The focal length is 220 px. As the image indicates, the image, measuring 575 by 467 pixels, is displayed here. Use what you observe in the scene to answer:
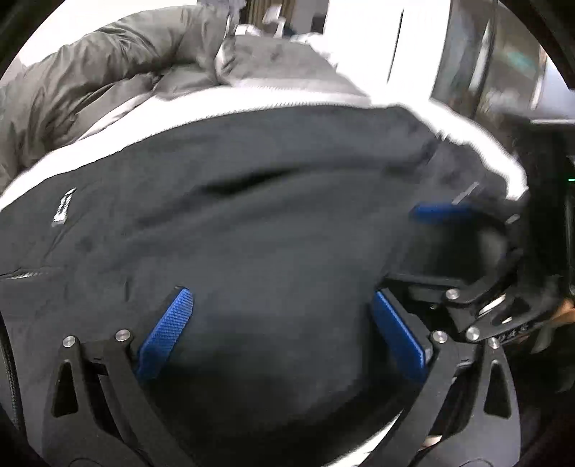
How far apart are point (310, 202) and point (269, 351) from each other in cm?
10.5

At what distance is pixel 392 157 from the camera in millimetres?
257

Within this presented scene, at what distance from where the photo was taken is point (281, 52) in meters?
0.723

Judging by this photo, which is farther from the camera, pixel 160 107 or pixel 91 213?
pixel 160 107

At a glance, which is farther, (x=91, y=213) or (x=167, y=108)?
(x=167, y=108)

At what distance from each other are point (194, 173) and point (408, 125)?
1.259ft

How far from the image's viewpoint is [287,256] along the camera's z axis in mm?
133

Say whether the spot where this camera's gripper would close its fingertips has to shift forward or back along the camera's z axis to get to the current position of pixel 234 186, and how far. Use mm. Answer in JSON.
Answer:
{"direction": "forward", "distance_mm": 52}

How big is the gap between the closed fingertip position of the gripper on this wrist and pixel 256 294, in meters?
0.019

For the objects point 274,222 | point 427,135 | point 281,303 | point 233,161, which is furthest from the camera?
point 427,135

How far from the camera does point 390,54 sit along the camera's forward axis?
5.607 ft

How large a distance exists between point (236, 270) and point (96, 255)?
114mm

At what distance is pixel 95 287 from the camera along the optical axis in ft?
0.346

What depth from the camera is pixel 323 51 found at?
44.32 inches

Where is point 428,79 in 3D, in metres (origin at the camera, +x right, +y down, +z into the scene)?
(1.626, -1.630, 1.634)

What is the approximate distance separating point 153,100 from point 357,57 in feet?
7.916

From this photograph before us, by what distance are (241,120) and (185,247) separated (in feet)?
0.784

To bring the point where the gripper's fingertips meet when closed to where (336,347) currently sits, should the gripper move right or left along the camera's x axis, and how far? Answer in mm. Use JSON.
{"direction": "right", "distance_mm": 29}

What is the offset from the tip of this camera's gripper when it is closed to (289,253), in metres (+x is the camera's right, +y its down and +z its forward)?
(0.006, -0.019, 0.003)

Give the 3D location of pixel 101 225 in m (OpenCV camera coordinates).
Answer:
(-0.157, -0.001, 0.149)

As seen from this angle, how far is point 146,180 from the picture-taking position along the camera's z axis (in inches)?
7.60

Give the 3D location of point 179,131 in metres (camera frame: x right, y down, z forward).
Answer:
(-0.152, -0.144, 0.288)

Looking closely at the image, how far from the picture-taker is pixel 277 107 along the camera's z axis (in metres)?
0.347

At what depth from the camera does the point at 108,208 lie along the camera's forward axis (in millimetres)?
164

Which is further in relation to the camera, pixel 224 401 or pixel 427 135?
pixel 427 135

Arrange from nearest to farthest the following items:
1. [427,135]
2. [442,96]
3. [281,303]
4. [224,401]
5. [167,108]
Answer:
[224,401]
[281,303]
[427,135]
[167,108]
[442,96]

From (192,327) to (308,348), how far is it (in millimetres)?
61
